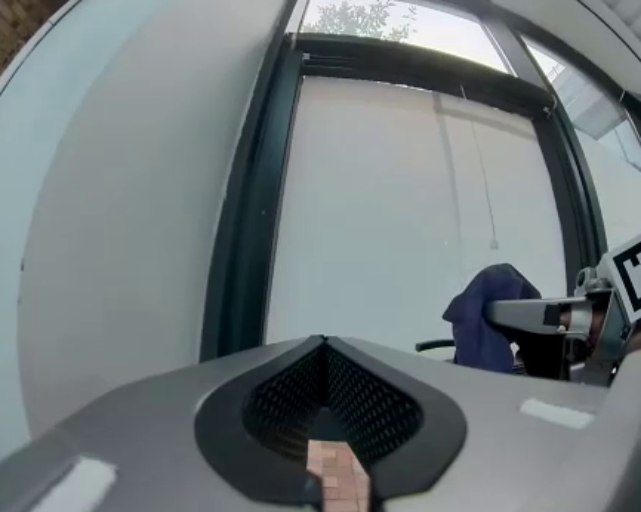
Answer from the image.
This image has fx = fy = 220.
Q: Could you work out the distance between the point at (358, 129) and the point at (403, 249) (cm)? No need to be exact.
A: 31 centimeters.
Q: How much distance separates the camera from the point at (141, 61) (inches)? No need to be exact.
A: 6 inches.
